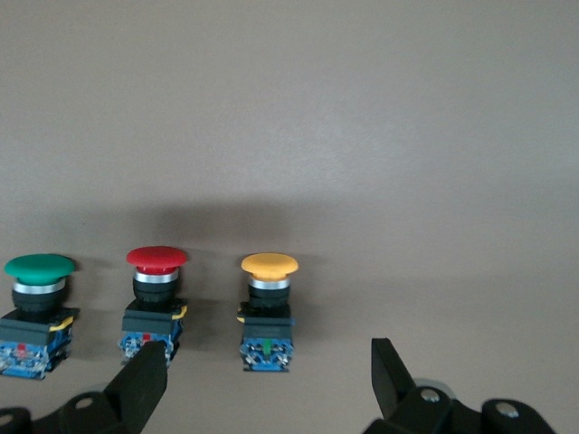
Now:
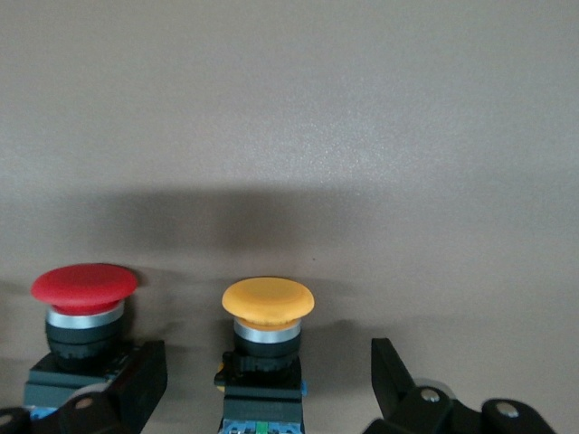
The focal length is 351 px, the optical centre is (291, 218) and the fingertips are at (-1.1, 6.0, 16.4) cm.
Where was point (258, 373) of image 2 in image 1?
[264, 308]
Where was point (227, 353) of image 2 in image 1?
[244, 303]
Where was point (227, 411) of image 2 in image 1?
[245, 333]
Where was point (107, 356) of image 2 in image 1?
[169, 303]
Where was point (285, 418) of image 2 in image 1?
[281, 336]
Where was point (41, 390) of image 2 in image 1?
[131, 321]
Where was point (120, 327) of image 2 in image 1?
[176, 286]
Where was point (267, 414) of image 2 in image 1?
[270, 334]
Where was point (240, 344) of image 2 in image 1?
[252, 291]
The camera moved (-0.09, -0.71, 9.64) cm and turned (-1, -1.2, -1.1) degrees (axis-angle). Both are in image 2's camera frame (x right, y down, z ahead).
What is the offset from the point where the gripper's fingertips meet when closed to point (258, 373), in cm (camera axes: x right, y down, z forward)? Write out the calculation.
Same point in image 1: (264, 308)
Lens distortion: small
Corrected for the turn = (264, 308) rotated by (1, 1.2, 1.1) degrees = (270, 301)
Shift in y = 301 - 373 = -72 px
Pixels from centre = 301 - 218 = 83 px
Depth = (focal length × move down - pixels from centre × move ahead) / shift = (351 × (-0.71) - 83 × 9.64) / (-72) = (-249.21 - 800.12) / (-72) = -1049.33 / (-72) = 14.6 cm
Right of the camera = (x - centre x) × depth / focal length = (258 - 291) × 14.6 / 351 = -1.4 cm
Down from the camera = (y - centre y) × depth / focal length = (373 - 218) × 14.6 / 351 = 6.4 cm
From the fingertips = (right, down, depth) - fingertips = (-1.4, 6.4, 14.6) - (-1.1, 6.0, 16.4) = (-0.3, 0.4, -1.8) cm
Between the fingers? yes
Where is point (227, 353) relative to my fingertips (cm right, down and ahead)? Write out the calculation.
Same point in image 1: (244, 303)
Lens distortion: small
Corrected for the turn = (244, 303) rotated by (1, 1.2, 1.1) degrees = (250, 295)
Shift in y = 295 - 353 = -58 px
Pixels from centre = 295 - 218 = 77 px
Depth = (focal length × move down - pixels from centre × move ahead) / shift = (351 × (-0.71) - 77 × 9.64) / (-58) = (-249.21 - 742.28) / (-58) = -991.49 / (-58) = 17.1 cm
Right of the camera = (x - centre x) × depth / focal length = (227 - 291) × 17.1 / 351 = -3.1 cm
Down from the camera = (y - centre y) × depth / focal length = (353 - 218) × 17.1 / 351 = 6.6 cm
From the fingertips = (right, down, depth) - fingertips = (-3.1, 6.6, 17.1) - (-1.1, 6.0, 16.4) = (-2.0, 0.6, 0.7) cm
Between the fingers? maybe
